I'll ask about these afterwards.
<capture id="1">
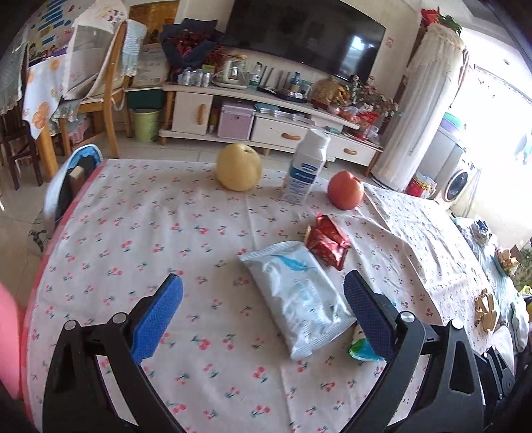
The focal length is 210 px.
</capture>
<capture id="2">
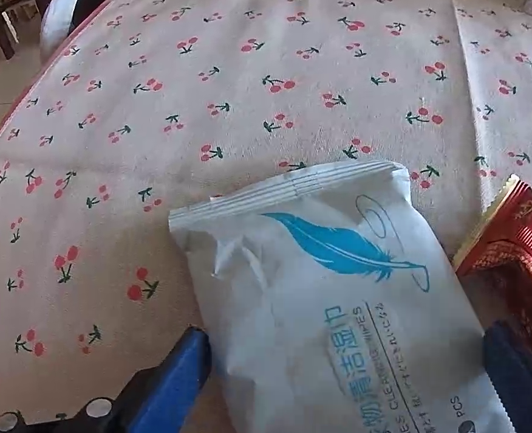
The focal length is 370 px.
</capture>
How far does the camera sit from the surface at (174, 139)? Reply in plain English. Maybe 18.2 cm.
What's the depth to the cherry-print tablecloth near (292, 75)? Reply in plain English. Roughly 19.5 cm from the viewpoint.
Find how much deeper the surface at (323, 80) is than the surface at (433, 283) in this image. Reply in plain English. The surface at (323, 80) is 8.1 cm farther back.
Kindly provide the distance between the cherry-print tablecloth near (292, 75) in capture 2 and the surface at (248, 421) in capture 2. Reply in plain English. About 16.8 cm apart.
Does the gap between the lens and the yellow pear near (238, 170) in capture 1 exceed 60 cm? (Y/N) N.
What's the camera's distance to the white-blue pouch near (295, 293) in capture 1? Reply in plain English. It's about 21.0 cm away.
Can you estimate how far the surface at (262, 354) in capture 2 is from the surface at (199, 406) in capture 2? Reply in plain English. It's about 3.7 cm.
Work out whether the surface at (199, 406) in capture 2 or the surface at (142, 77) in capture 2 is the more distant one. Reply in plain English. The surface at (142, 77) in capture 2, I'd say.
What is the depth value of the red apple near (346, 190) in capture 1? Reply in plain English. Estimated at 37.4 cm.
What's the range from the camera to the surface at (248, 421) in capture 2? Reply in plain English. About 9.8 cm.
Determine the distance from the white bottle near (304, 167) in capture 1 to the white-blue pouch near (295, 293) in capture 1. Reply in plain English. Close to 20.2 cm.
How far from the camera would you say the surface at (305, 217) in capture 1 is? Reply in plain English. It's roughly 34.3 cm from the lens.
